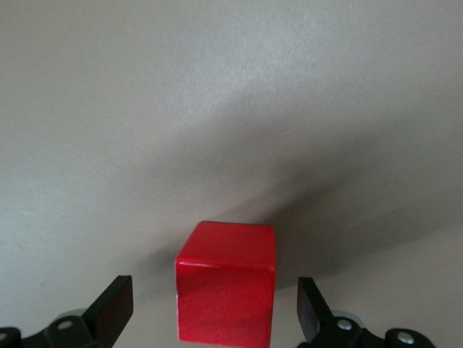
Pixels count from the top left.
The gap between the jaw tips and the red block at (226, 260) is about 3.7 centimeters.
